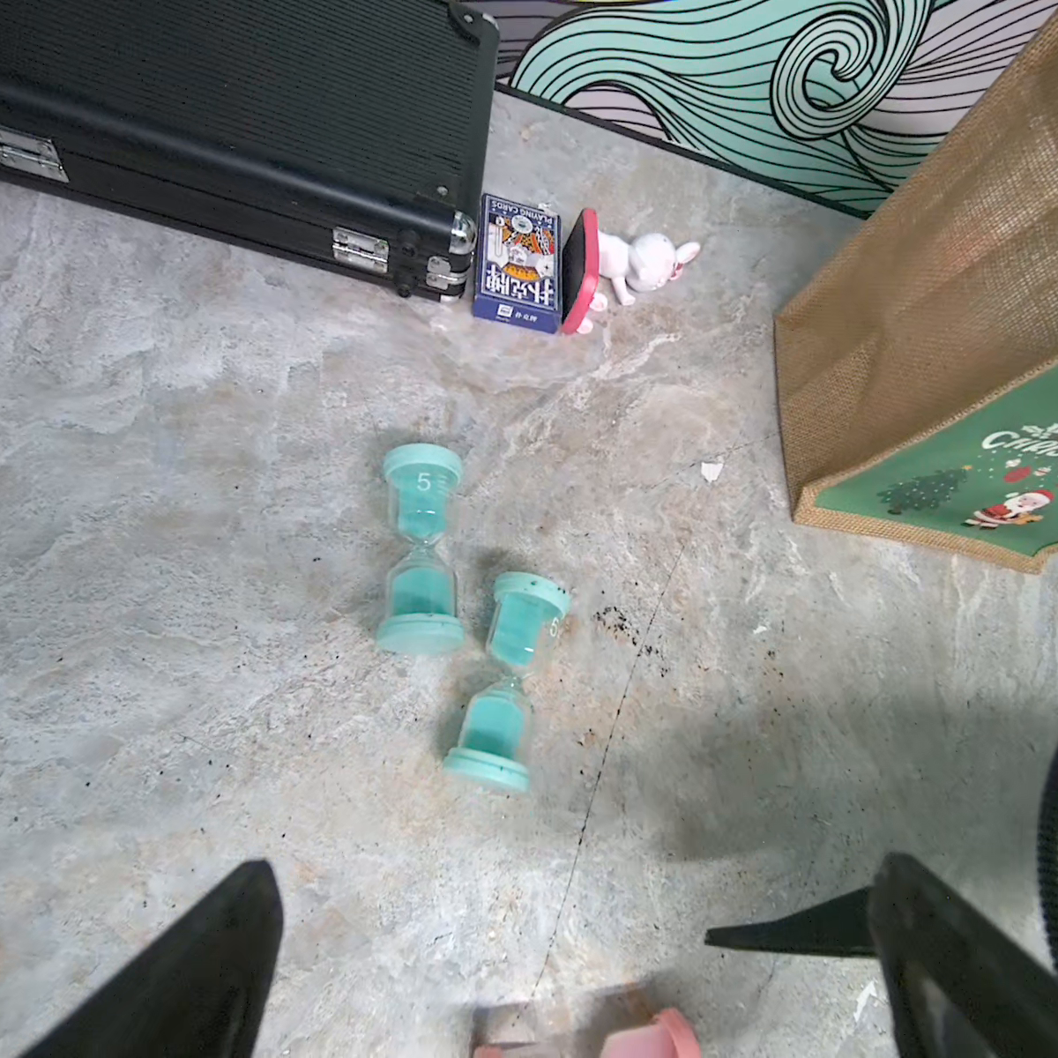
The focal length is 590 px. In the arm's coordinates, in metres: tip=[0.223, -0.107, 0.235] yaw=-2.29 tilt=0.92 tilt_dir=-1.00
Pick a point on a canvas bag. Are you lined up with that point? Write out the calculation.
Canvas bag: at (1036, 391)
Spot straight below the gripper: (420, 830)
Offset right in the picture ≈ 0.279 m
Offset up in the picture ≈ 0.195 m
Picture right, in the arm's axes = (cos(yaw), sin(yaw)) = (cos(-2.29), sin(-2.29)) = (-0.659, -0.752)
Picture up, in the arm's axes = (-sin(yaw), cos(yaw)) = (0.752, -0.659)
Move = offset right · picture right + offset up · picture up = 0.279 · (-0.659, -0.752) + 0.195 · (0.752, -0.659) = (-0.037, -0.338) m
Goal = tip + move = (0.223, -0.107) + (-0.037, -0.338) = (0.186, -0.445) m
Distance to move = √((-0.037)² + (-0.338)²) = 0.340 m
Lined up (within 0.02 m)? 0.340 ≥ 0.02, so no
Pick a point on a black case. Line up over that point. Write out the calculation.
Black case: at (283, 126)
Spot straight below the gripper: (420, 830)
Offset right in the picture ≈ -0.113 m
Offset up in the picture ≈ 0.342 m
Picture right, in the arm's axes = (cos(yaw), sin(yaw)) = (cos(-2.29), sin(-2.29)) = (-0.659, -0.752)
Picture up, in the arm's axes = (-sin(yaw), cos(yaw)) = (0.752, -0.659)
Move = offset right · picture right + offset up · picture up = -0.113 · (-0.659, -0.752) + 0.342 · (0.752, -0.659) = (0.332, -0.140) m
Goal = tip + move = (0.223, -0.107) + (0.332, -0.140) = (0.555, -0.247) m
Distance to move = √(0.332² + (-0.140)²) = 0.360 m
Lined up already (within 0.02 m)? 0.360 ≥ 0.02, so no
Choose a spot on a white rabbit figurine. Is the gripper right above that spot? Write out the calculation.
White rabbit figurine: at (642, 262)
Spot straight below the gripper: (420, 830)
Offset right in the picture ≈ 0.123 m
Offset up in the picture ≈ 0.352 m
Picture right, in the arm's axes = (cos(yaw), sin(yaw)) = (cos(-2.29), sin(-2.29)) = (-0.659, -0.752)
Picture up, in the arm's axes = (-sin(yaw), cos(yaw)) = (0.752, -0.659)
Move = offset right · picture right + offset up · picture up = 0.123 · (-0.659, -0.752) + 0.352 · (0.752, -0.659) = (0.184, -0.324) m
Goal = tip + move = (0.223, -0.107) + (0.184, -0.324) = (0.407, -0.431) m
Distance to move = √(0.184² + (-0.324)²) = 0.373 m
Lined up (within 0.02 m)? 0.373 ≥ 0.02, so no
